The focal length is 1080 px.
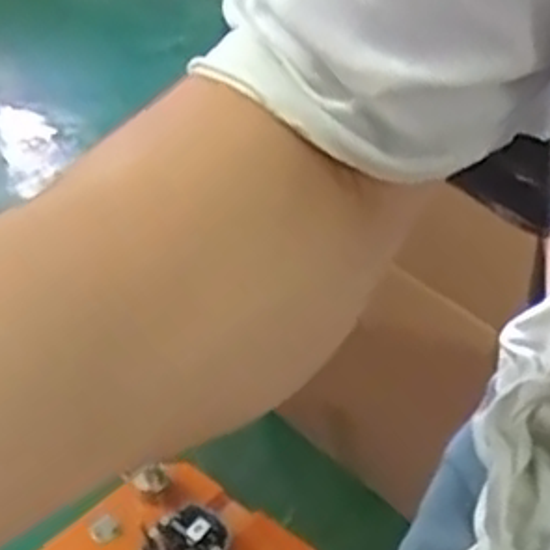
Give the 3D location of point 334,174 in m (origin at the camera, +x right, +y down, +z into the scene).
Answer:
(0.017, -0.029, 0.314)

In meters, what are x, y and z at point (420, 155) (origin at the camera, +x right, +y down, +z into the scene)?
(0.042, -0.034, 0.310)

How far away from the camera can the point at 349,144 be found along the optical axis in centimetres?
30.1

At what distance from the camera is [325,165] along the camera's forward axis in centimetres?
31.1

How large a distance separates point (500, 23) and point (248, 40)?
72 mm

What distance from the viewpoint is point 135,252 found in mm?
224

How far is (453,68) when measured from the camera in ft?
0.925

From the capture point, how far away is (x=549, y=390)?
1.370ft

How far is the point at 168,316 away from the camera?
0.215 m

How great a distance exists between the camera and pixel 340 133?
298mm

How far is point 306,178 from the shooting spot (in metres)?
0.301

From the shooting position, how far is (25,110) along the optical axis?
210.4 cm

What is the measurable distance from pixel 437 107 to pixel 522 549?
20.2 centimetres

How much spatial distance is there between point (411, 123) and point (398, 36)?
0.086 ft

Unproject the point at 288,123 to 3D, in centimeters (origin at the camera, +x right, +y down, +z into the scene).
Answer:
(0.4, -4.1, 29.8)
